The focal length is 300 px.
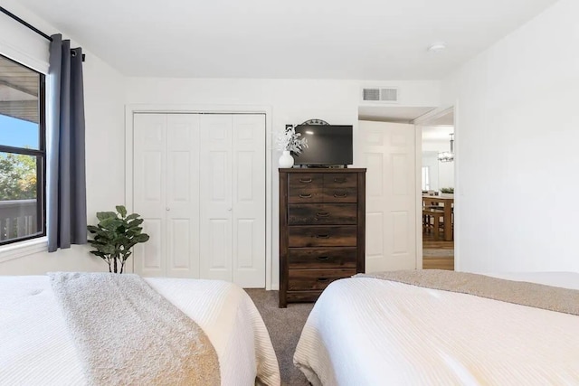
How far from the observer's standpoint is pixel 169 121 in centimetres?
337

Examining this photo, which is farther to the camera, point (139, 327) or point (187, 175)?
point (187, 175)

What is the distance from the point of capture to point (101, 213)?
8.71 feet

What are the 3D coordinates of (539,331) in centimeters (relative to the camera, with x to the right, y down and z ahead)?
(78, 43, 95)

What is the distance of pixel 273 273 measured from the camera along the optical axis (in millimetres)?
3416

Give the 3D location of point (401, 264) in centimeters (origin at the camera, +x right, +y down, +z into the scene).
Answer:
(141, 90, 384)

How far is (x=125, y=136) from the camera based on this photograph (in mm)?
3287

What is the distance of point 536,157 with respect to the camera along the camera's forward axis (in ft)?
7.03

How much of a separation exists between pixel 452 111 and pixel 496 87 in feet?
2.48

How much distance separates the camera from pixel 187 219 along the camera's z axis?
3391 millimetres

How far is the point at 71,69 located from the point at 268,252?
243 cm

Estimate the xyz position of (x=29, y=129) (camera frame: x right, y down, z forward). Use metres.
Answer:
(-1.85, -0.45, 2.17)

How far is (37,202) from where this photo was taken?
7.37ft

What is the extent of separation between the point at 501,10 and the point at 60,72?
3.10 metres

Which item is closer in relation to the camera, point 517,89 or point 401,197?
point 517,89

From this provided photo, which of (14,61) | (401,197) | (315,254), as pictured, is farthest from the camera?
(401,197)

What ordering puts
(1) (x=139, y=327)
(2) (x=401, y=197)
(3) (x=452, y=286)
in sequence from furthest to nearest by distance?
(2) (x=401, y=197) → (3) (x=452, y=286) → (1) (x=139, y=327)

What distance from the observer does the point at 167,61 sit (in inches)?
112

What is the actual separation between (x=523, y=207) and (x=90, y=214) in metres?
3.56

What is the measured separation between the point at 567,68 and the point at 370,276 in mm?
1824

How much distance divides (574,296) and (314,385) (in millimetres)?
1213

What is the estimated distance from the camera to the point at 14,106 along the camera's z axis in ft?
6.75

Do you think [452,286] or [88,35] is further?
[88,35]
